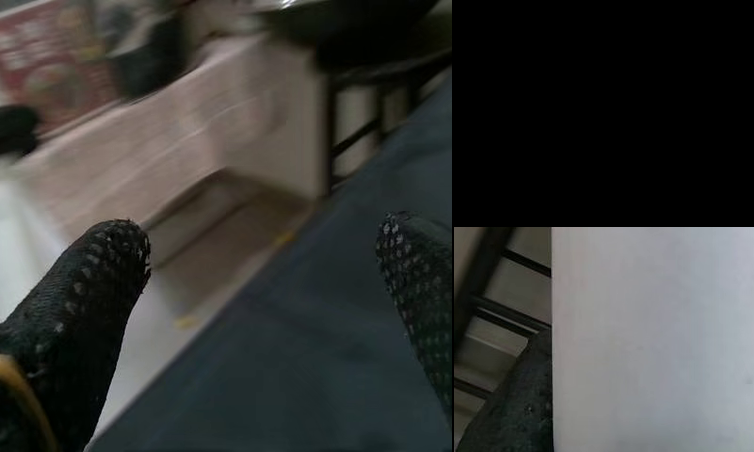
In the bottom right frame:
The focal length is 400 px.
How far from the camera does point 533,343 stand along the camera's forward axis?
80 millimetres

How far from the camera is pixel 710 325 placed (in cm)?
5.2

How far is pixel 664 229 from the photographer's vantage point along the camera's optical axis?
5.1cm

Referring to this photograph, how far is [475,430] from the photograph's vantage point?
0.064 m

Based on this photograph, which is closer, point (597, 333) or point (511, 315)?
point (597, 333)

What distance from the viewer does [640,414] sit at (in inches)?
2.18

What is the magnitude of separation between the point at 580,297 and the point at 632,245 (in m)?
0.011

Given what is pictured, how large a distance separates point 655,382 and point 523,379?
1.04 inches

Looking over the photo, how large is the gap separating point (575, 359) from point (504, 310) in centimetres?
69.7

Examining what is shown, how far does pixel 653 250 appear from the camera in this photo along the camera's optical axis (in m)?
0.052

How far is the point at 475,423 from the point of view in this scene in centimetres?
6.6

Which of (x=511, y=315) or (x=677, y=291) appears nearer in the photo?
(x=677, y=291)

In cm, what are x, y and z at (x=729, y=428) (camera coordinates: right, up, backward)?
(1.7, -1.2, -5.6)

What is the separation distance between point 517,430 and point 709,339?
3.2 cm

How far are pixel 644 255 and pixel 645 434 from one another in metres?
0.024

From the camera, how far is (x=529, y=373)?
0.071 meters

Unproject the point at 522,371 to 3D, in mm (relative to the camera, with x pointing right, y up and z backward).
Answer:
(-14, -6, -72)

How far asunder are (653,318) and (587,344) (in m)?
0.011

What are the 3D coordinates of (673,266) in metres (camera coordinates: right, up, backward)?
(0.009, 0.010, -0.051)

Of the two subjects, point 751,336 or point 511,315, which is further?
point 511,315

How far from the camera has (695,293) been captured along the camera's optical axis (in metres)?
0.052
